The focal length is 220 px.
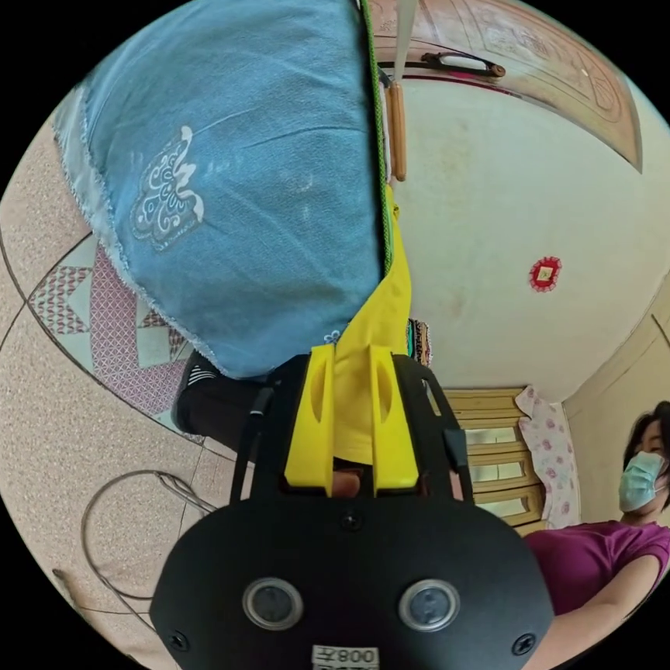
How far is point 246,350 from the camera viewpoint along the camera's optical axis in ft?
1.201

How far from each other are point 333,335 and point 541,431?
3.273 m

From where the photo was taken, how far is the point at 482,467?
1.905 m

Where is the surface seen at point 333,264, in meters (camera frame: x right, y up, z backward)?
(-0.002, 0.073, -0.222)

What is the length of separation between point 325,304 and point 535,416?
3.334 meters

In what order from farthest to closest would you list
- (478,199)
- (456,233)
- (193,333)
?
(456,233), (478,199), (193,333)

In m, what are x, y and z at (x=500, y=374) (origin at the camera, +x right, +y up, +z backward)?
(2.130, -0.474, -2.274)

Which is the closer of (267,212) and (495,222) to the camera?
(267,212)

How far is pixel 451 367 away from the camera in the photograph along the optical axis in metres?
2.380

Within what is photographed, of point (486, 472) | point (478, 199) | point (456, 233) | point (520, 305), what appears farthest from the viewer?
point (486, 472)

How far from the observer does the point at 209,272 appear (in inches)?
9.07

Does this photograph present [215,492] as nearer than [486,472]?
Yes

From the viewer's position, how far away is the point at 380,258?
239 mm

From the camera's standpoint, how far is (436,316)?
190.3cm

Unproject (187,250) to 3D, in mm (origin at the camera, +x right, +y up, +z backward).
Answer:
(-168, 99, -209)

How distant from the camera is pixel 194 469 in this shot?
71.2 centimetres

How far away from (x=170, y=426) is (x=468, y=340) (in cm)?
246.0

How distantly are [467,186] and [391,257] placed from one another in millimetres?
1441

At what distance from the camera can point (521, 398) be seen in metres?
2.181

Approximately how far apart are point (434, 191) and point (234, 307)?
1.463m

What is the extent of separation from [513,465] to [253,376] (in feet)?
10.018

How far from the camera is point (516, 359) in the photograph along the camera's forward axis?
2.022 metres

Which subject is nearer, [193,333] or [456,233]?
[193,333]
